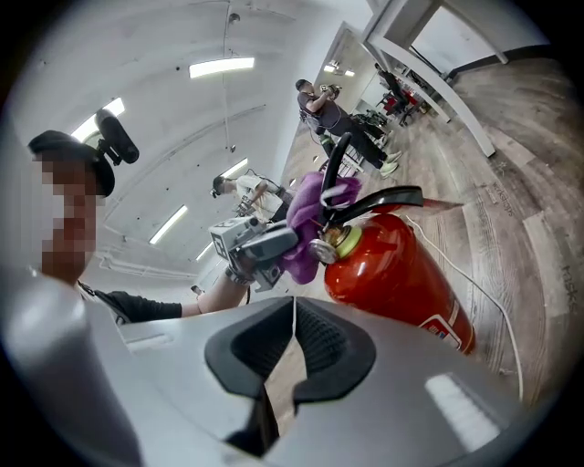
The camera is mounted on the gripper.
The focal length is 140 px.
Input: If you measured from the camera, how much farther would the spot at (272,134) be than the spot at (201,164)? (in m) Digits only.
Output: 0.7
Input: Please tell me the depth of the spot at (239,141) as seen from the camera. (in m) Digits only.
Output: 3.6
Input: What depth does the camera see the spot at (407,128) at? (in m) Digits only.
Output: 1.8
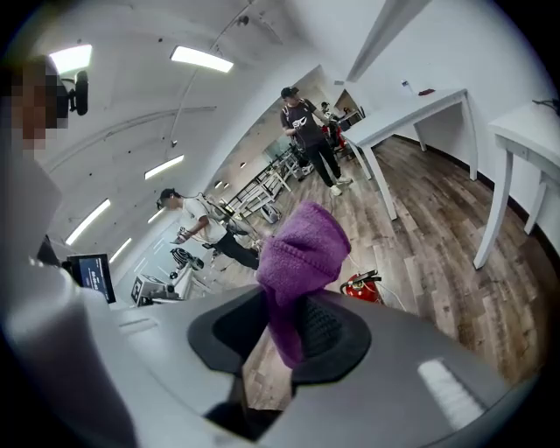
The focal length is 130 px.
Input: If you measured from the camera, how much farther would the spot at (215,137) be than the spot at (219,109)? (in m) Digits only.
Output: 0.6
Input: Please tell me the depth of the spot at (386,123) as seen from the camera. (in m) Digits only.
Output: 0.6
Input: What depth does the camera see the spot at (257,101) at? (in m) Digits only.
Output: 2.7
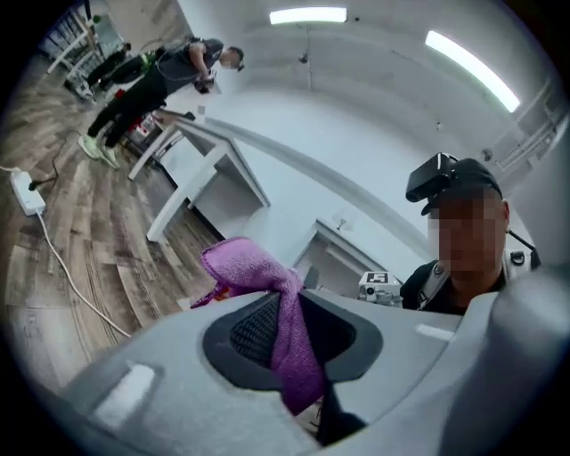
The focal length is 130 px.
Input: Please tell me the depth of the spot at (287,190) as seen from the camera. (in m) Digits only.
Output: 1.6
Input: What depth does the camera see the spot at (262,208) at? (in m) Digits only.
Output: 1.6
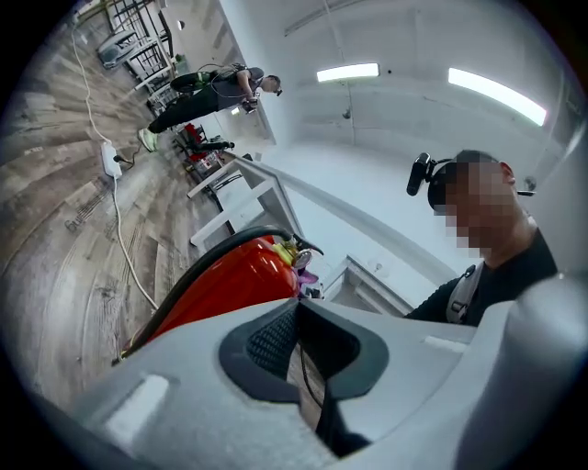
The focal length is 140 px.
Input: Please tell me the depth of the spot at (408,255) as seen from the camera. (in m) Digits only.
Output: 1.2
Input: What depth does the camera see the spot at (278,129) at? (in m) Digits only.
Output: 3.1
